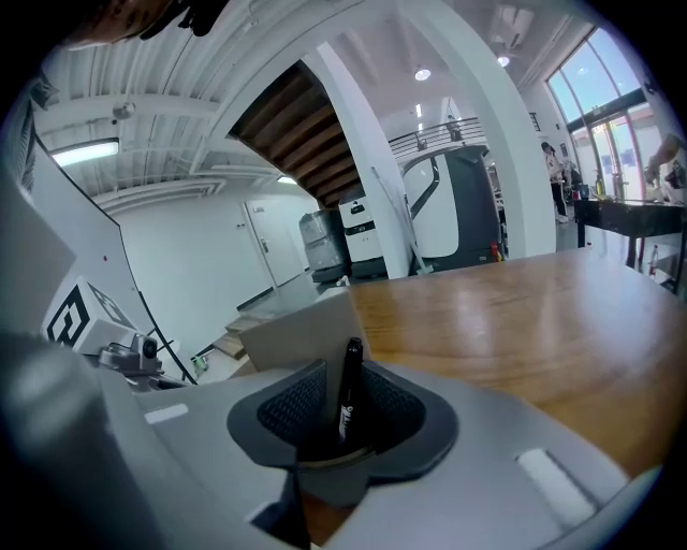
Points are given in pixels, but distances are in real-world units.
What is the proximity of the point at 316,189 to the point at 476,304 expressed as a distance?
276.8cm

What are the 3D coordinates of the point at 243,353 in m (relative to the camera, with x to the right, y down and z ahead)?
(-1.215, 0.922, 1.667)

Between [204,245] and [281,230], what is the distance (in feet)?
5.448

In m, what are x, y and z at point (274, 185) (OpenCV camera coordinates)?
(-1.630, -2.146, 3.326)

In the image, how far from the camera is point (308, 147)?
1.747 m

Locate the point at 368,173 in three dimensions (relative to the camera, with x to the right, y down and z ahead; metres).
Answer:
(0.159, -0.675, 0.945)

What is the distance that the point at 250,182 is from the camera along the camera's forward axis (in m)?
2.779

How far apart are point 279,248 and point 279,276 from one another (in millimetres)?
619

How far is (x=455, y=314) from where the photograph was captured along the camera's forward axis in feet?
0.897

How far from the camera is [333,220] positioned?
2064 mm

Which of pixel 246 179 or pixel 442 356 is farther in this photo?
pixel 246 179

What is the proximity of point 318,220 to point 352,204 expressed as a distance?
0.563 m

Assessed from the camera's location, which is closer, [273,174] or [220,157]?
[220,157]

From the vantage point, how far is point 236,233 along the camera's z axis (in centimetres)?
265.4

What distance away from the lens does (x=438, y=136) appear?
10.815 feet

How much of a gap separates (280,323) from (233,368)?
2082 mm

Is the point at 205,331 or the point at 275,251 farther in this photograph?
the point at 275,251

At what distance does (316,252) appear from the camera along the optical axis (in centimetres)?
224.8

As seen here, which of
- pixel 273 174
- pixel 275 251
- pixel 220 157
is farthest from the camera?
pixel 275 251

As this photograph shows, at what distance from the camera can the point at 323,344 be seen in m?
0.103

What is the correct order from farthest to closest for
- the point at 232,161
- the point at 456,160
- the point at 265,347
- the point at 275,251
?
the point at 275,251
the point at 232,161
the point at 456,160
the point at 265,347

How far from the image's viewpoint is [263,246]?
10.124 ft

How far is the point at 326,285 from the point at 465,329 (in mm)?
2162
